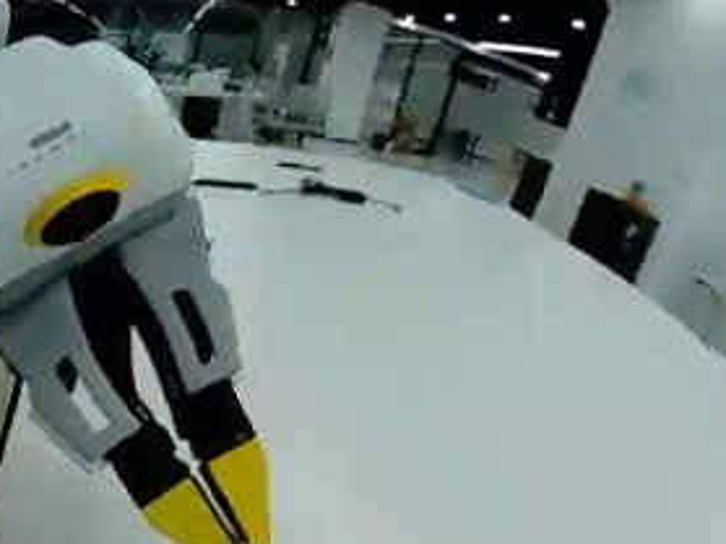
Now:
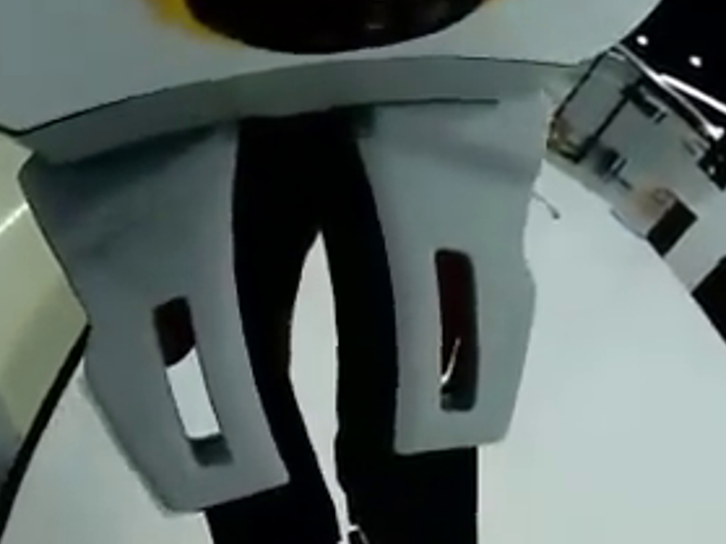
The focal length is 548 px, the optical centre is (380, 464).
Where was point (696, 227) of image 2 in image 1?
[553, 175]
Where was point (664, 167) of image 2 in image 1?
[512, 129]
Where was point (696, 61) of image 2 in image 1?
[504, 18]
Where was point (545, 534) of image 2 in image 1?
[426, 473]
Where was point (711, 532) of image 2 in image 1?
[612, 427]
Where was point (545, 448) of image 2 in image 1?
[412, 406]
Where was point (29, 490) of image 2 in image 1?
out of view
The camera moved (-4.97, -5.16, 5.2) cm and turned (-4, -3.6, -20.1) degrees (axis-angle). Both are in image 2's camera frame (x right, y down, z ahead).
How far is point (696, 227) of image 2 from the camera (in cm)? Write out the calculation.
Match in image 1: (553, 175)
Lens distortion: too large to triangulate
Depth by eye ≈ 236.9 cm
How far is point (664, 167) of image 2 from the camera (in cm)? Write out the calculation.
Match in image 1: (512, 129)
Lens distortion: too large to triangulate
Depth by eye ≈ 433.3 cm
